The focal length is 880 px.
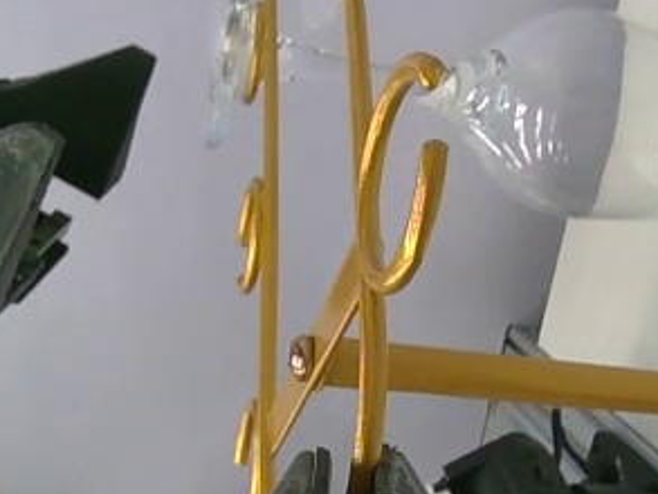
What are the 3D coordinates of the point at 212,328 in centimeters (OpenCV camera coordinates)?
(-10.6, 7.6, 81.0)

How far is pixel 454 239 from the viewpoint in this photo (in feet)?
2.716

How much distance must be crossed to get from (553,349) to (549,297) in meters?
0.049

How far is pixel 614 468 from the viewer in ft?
2.062

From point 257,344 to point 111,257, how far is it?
15.3 centimetres

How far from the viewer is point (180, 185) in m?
0.773

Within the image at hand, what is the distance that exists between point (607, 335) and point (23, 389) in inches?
20.08

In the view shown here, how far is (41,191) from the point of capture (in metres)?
0.318

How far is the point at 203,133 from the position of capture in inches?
30.17

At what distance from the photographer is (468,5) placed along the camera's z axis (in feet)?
2.542

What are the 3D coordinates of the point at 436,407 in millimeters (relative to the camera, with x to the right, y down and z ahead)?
(109, 163, 878)

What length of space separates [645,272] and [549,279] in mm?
208

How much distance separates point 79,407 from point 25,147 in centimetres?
54.4

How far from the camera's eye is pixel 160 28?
73.9 centimetres

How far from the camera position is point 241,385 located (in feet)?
2.713

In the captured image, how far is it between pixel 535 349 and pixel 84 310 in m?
0.410

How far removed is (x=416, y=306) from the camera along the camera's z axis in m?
0.839

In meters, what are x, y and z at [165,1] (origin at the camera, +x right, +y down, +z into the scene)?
(-0.130, -0.195, 0.737)
